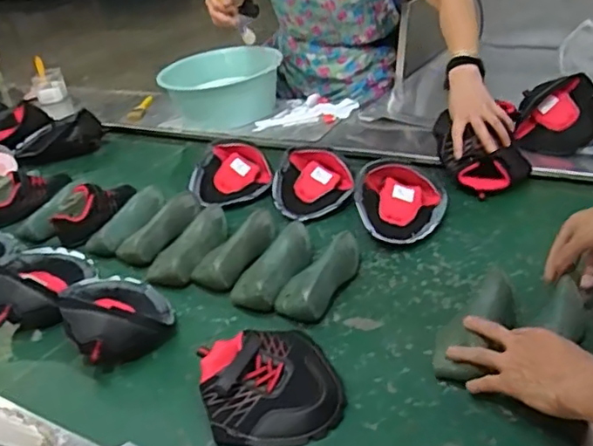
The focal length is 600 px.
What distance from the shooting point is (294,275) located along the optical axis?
3.011ft

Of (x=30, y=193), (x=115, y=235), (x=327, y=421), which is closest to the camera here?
(x=327, y=421)

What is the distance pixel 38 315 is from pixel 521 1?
151.9 centimetres

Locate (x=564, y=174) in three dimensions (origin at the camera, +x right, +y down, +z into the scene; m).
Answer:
(0.488, -0.089, 1.099)

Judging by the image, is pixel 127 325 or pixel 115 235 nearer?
pixel 127 325

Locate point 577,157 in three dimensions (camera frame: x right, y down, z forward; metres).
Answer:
(0.521, -0.121, 1.120)

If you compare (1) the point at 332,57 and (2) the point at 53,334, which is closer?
(2) the point at 53,334

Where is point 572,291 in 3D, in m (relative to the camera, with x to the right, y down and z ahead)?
(0.346, 0.085, 0.756)

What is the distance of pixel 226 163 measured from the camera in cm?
121.3

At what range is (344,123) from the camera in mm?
1426

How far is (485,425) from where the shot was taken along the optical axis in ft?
2.127

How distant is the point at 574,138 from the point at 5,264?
1032 mm

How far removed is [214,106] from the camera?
1484 mm

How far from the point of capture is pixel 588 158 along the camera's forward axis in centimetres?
111.0

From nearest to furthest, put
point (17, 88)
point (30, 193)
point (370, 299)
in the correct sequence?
point (370, 299) → point (30, 193) → point (17, 88)

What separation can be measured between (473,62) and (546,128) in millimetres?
194

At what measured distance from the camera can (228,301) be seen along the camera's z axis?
2.984 feet

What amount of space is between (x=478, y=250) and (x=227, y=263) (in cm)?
38.9

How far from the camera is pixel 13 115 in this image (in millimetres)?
1735

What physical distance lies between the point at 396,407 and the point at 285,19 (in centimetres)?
111.4

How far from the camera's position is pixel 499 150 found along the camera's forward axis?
42.60 inches

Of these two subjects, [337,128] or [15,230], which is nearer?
[15,230]

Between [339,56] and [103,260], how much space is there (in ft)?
2.711
